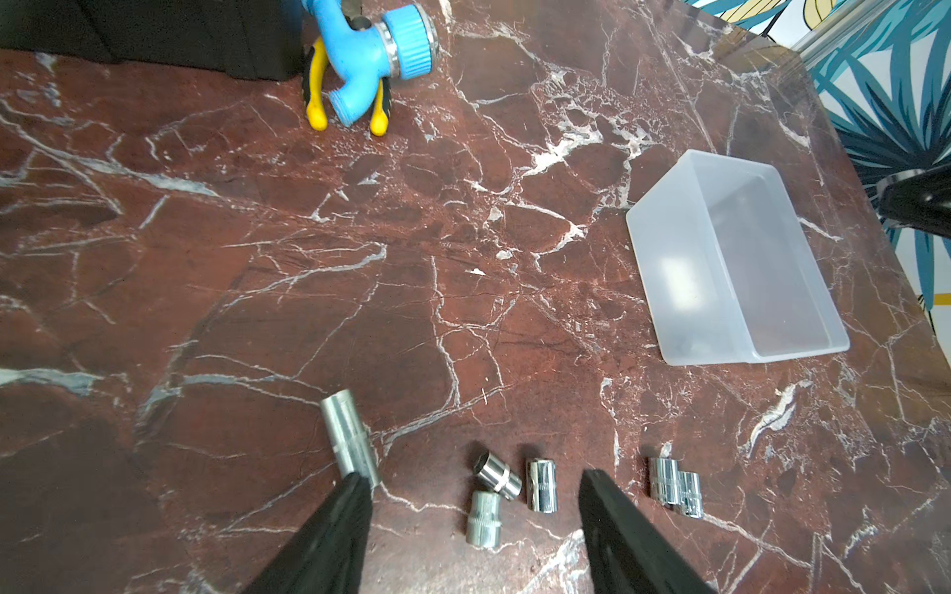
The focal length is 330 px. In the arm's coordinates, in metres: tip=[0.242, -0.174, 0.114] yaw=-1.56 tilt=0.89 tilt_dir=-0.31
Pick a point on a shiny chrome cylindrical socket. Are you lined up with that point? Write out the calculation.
Shiny chrome cylindrical socket: at (354, 454)
Where the gripper would land if lowered vertically: (405, 457)
Gap right in the picture ≈ -0.028 m
Gap up in the picture ≈ 0.002 m
Picture right, in the arm's axes = (cos(yaw), sin(yaw)) = (cos(-1.56), sin(-1.56)) = (0.011, -1.000)
Picture up, in the arm's axes = (-sin(yaw), cos(yaw)) = (1.000, 0.011)
Move = gap right × picture right + gap up × picture up = -0.028 × (0.011, -1.000) + 0.002 × (1.000, 0.011) = (0.002, 0.028) m
New position = tip + move = (0.242, -0.174) + (0.002, 0.028) = (0.244, -0.146) m
Length of the move = √(0.002² + 0.028²) = 0.028 m
Lined up (within 0.02 m)? 0.028 ≥ 0.02, so no
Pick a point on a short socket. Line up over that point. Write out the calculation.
Short socket: at (540, 469)
Where the gripper would land if lowered vertically: (405, 457)
Gap right in the picture ≈ 0.077 m
Gap up in the picture ≈ -0.007 m
Picture right, in the arm's axes = (cos(yaw), sin(yaw)) = (cos(-1.56), sin(-1.56)) = (0.011, -1.000)
Picture up, in the arm's axes = (-sin(yaw), cos(yaw)) = (1.000, 0.011)
Move = gap right × picture right + gap up × picture up = 0.077 × (0.011, -1.000) + (-0.007) × (1.000, 0.011) = (-0.006, -0.077) m
New position = tip + move = (0.242, -0.174) + (-0.006, -0.077) = (0.236, -0.251) m
Length of the move = √((-0.006)² + (-0.077)²) = 0.077 m
Lined up already (within 0.02 m)? 0.077 ≥ 0.02, so no
